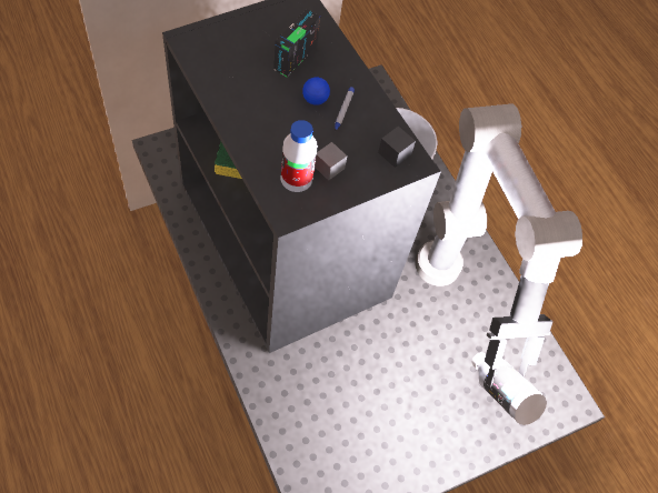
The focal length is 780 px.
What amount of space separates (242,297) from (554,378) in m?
0.63

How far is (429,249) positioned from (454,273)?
0.235 feet

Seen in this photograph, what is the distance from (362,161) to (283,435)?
548 millimetres

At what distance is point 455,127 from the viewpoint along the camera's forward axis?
2.66 meters

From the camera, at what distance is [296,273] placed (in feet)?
4.10

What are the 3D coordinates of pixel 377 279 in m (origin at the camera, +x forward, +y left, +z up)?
(1.455, -0.090, -0.061)

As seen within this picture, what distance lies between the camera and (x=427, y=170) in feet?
3.93

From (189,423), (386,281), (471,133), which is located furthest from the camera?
(189,423)

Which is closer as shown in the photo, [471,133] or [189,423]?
[471,133]

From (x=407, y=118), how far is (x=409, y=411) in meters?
0.65

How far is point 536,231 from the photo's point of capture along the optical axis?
1.20 meters

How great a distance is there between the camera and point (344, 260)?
1.30m

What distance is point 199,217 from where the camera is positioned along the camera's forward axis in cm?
162.7

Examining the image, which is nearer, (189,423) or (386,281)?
(386,281)

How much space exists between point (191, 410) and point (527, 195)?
122.1cm

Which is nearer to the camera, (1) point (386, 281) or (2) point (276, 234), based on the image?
(2) point (276, 234)

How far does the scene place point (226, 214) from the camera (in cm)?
137.8

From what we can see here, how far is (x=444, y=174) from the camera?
1751 mm

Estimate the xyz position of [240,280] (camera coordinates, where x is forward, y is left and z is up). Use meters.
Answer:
(1.558, 0.177, -0.068)

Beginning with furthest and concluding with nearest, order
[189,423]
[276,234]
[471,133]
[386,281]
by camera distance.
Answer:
[189,423] > [386,281] > [471,133] > [276,234]

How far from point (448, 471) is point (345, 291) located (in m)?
0.38

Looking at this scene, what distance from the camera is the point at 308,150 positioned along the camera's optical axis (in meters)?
1.08

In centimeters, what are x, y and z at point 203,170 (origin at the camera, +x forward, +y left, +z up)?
(141.9, 22.9, 13.9)
